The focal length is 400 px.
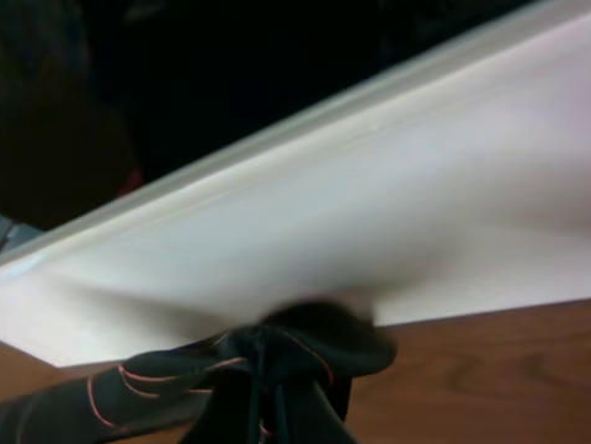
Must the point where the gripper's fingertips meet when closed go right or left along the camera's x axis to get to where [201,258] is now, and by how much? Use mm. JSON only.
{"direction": "left", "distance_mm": 129}

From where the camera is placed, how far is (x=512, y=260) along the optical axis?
0.489 meters

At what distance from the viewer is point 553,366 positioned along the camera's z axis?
0.501 metres

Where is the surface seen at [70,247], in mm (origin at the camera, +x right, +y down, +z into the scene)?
(-357, 40, 606)

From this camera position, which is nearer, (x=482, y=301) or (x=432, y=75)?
(x=432, y=75)

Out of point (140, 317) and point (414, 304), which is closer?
point (414, 304)

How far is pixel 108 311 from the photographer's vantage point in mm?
758

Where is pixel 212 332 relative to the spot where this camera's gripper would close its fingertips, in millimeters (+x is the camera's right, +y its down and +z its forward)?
(-153, 178, 664)

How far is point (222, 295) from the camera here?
0.644 meters

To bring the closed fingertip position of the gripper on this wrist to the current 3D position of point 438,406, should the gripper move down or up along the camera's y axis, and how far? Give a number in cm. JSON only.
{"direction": "down", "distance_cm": 20.7}

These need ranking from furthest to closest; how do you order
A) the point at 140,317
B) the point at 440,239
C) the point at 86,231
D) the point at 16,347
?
the point at 16,347, the point at 140,317, the point at 86,231, the point at 440,239

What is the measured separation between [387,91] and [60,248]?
54.9 cm

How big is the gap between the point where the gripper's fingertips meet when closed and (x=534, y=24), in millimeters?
342

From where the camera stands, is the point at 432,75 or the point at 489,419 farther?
the point at 489,419

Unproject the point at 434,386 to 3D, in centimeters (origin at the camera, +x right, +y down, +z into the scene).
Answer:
(18.7, 22.3, 55.6)

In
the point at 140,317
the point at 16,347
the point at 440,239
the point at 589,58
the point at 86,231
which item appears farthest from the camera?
the point at 16,347

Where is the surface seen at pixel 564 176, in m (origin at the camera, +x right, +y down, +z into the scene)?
(0.250, -0.042, 0.390)

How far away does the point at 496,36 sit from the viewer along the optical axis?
1.072ft

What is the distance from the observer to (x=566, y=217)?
16.84 inches

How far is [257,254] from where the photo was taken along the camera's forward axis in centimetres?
54.6

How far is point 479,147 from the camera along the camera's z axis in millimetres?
375

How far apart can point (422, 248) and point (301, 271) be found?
0.167 metres

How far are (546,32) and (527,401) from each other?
1.340 feet

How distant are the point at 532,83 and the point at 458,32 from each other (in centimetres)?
7.5

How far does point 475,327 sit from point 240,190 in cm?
38.2

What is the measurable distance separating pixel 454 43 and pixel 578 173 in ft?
0.551

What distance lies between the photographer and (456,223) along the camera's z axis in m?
0.453
